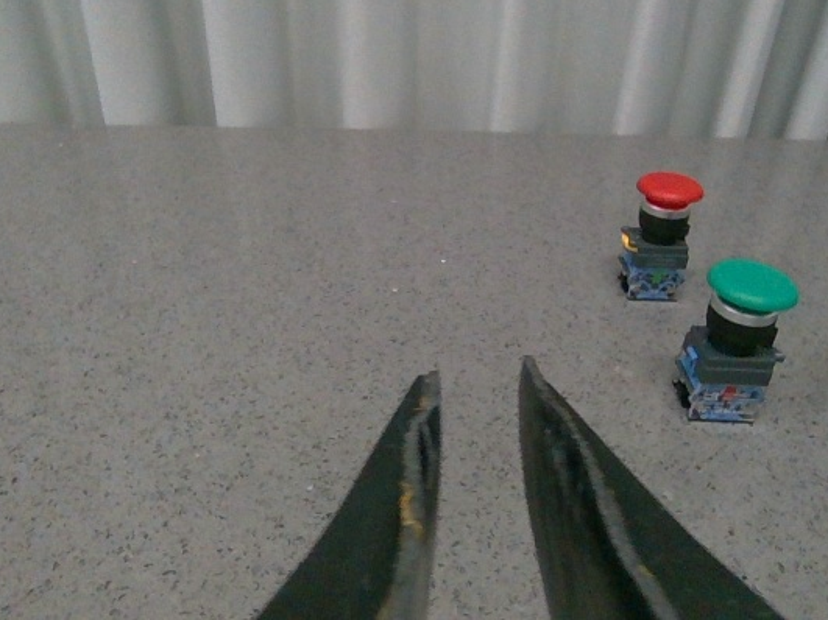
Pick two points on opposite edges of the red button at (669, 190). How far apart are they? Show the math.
True size ≈ 3.6 cm
Endpoints: (640, 190), (702, 190)
Size in the image = 702 - 640 = 62 px
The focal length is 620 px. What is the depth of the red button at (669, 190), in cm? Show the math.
Distance from the camera = focal length · true size / size in the image = 620 · 3.6 / 62 = 36.0 cm
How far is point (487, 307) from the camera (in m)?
0.385
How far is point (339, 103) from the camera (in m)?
0.672
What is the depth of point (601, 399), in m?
0.316
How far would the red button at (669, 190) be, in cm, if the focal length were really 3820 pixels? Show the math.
Distance from the camera = focal length · true size / size in the image = 3820 · 3.6 / 62 = 221.8 cm
